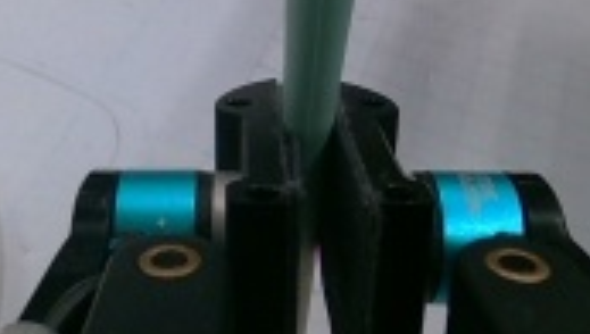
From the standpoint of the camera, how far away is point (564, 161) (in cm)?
35.0

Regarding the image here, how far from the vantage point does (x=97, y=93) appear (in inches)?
12.71

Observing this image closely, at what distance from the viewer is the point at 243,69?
346 mm

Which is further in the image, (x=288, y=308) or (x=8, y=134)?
(x=8, y=134)

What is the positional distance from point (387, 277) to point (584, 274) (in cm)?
2.0

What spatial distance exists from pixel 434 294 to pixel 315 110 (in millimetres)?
26

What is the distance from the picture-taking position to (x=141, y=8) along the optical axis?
35.7 centimetres

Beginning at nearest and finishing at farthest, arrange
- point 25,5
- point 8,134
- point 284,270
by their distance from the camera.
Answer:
1. point 284,270
2. point 8,134
3. point 25,5

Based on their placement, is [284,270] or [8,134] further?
[8,134]

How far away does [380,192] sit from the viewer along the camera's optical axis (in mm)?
82

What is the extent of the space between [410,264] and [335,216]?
1.5cm

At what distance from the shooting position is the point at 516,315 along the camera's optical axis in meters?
0.07

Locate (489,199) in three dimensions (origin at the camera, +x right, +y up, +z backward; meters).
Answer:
(0.021, -0.003, -0.085)

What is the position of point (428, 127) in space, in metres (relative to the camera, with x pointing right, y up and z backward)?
(0.060, 0.019, -0.347)

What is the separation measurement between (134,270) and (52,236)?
0.745 feet

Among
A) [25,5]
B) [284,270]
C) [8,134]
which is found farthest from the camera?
[25,5]

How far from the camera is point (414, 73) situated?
1.197 ft

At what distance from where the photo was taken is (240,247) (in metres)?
0.08

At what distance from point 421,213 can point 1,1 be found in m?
0.32

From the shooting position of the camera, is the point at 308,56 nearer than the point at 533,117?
Yes

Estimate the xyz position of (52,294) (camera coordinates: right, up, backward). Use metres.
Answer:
(-0.024, -0.013, -0.073)

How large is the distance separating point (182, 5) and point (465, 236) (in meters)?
0.30

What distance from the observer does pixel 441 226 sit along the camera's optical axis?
83mm
